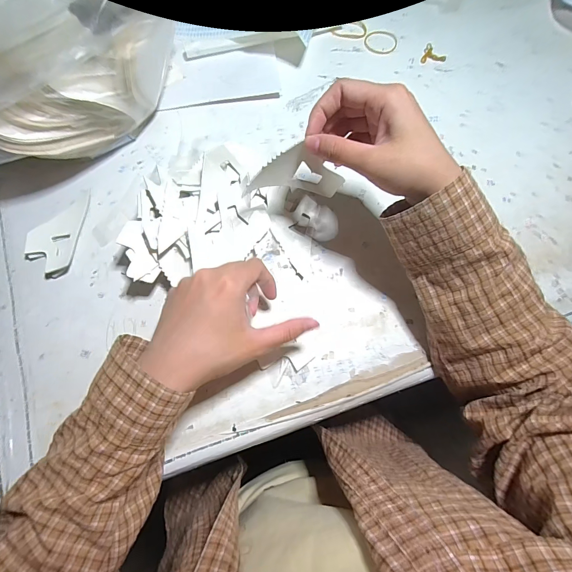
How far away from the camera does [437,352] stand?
0.296 m

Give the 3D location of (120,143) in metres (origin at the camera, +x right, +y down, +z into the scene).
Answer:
(-0.186, -0.160, 0.369)

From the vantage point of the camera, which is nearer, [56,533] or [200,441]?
[56,533]

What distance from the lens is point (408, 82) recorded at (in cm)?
41.0

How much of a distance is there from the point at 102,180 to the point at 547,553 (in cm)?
45.7

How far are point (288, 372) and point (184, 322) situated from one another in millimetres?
118

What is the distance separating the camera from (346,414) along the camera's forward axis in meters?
0.445

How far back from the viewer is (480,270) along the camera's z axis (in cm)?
25.0

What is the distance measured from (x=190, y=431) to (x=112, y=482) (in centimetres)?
7.6

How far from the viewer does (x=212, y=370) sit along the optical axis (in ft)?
0.759

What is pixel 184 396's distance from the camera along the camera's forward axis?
225 mm

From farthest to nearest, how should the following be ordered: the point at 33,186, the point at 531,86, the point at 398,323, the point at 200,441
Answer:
the point at 531,86 > the point at 33,186 > the point at 398,323 > the point at 200,441

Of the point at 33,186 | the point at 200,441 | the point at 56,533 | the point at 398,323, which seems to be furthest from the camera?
the point at 33,186

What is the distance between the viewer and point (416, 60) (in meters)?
0.416

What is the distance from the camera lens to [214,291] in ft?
0.778

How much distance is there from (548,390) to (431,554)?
0.559ft

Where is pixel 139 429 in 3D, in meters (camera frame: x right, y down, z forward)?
(-0.098, 0.096, 0.219)

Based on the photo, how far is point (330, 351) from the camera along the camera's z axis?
1.027ft

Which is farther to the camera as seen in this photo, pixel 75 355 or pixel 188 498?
pixel 188 498

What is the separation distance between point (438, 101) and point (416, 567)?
45.5cm

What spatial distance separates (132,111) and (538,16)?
53.8 cm

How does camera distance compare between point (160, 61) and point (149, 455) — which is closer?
point (149, 455)

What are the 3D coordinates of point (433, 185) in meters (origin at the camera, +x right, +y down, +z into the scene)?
(0.102, -0.069, 0.226)
